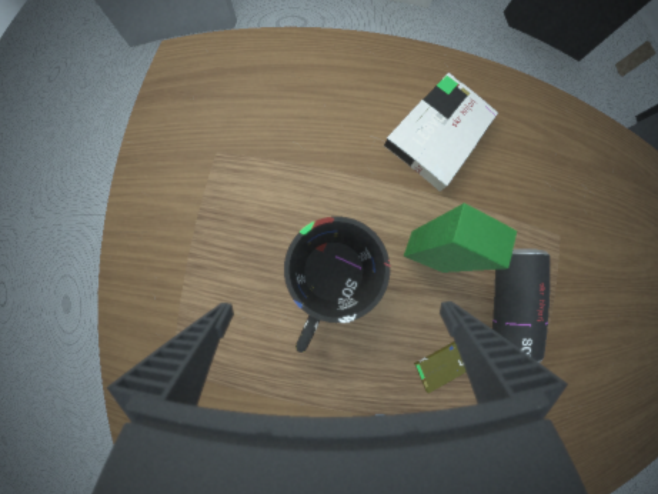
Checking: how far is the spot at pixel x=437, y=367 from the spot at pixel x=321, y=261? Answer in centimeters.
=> 17.1 centimeters.
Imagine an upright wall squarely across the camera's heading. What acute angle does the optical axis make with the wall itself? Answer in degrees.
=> 6°.
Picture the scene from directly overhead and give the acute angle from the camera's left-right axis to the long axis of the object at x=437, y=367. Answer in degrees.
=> 24°.
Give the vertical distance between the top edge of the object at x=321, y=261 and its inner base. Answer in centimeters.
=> 7.5 centimeters.
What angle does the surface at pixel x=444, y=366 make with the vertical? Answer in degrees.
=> 90°.
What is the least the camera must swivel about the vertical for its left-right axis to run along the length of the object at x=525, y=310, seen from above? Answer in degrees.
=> 87°.
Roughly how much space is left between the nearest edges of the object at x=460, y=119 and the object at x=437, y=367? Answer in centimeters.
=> 16.7 centimeters.
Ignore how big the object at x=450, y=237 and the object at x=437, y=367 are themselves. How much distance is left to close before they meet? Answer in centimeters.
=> 7.8 centimeters.
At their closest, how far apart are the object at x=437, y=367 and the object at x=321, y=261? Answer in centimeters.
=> 9.7 centimeters.
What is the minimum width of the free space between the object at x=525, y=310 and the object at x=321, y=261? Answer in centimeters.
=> 13.6 centimeters.
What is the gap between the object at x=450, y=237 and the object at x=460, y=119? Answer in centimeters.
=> 5.8 centimeters.
